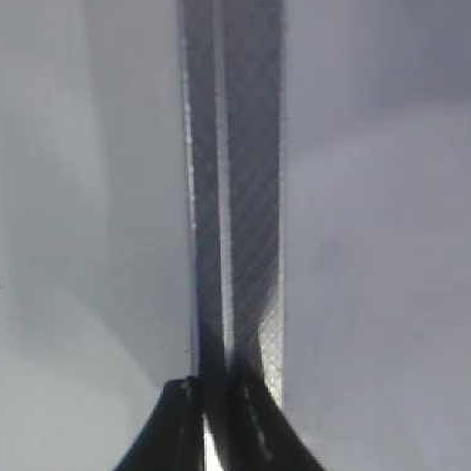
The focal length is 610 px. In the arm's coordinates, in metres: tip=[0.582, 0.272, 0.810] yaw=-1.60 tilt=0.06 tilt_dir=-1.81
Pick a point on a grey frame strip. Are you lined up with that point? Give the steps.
Grey frame strip: at (237, 173)
Where the gripper would land: (218, 444)
Error right in the picture ≈ 0.001 m
Error up in the picture ≈ 0.054 m
Picture right, in the arm's axes = (cos(yaw), sin(yaw)) = (cos(-1.60), sin(-1.60)) = (-0.029, -1.000)
Picture up, in the arm's axes = (-sin(yaw), cos(yaw)) = (1.000, -0.029)
Move = error right · picture right + error up · picture up = 0.001 · (-0.029, -1.000) + 0.054 · (1.000, -0.029) = (0.054, -0.003) m
Goal = tip + move = (0.582, 0.272) + (0.054, -0.003) = (0.636, 0.269) m
Length of the move = √(0.054² + (-0.003)²) = 0.054 m
Lined up (within 0.02 m)? 0.054 ≥ 0.02, so no
